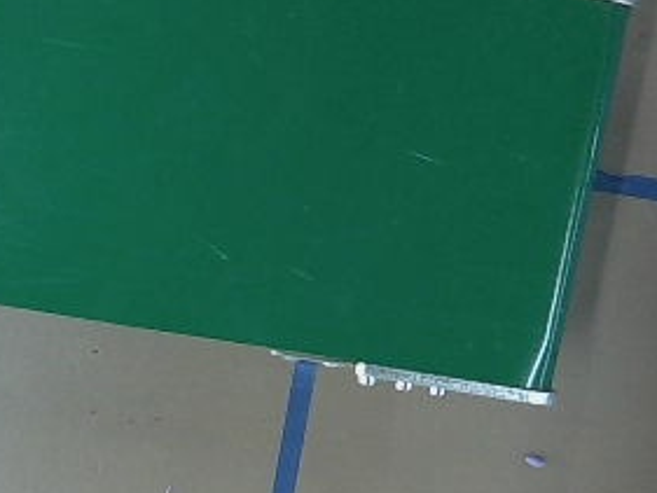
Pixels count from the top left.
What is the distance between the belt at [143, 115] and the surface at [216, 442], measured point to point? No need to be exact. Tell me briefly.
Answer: It comes to 163 millimetres.
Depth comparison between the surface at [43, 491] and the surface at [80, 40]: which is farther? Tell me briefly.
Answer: The surface at [43, 491] is the more distant one.
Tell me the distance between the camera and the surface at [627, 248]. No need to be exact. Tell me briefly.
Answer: Close to 496 millimetres.
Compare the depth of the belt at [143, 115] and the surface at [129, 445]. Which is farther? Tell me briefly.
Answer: The surface at [129, 445] lies farther out.
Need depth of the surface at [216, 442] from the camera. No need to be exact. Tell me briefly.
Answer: That's 481 millimetres.
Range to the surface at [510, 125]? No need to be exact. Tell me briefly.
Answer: Depth: 410 millimetres.
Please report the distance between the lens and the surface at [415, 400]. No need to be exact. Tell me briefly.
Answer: The depth is 491 millimetres.
